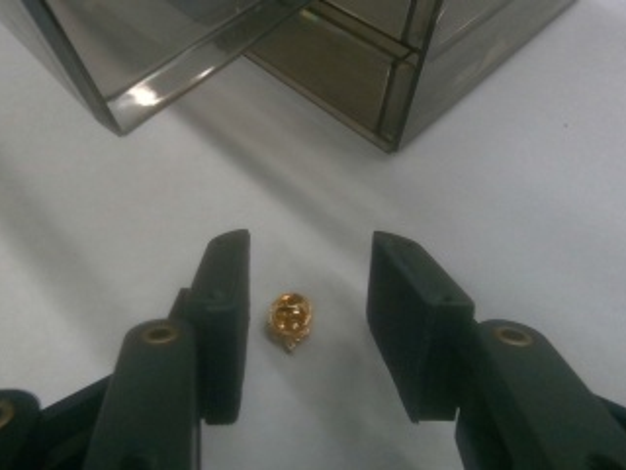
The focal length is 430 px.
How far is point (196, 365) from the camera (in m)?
0.060
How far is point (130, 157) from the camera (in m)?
0.147
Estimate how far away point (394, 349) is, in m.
0.081
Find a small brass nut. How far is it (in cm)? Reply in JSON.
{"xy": [288, 324], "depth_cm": 10.8}
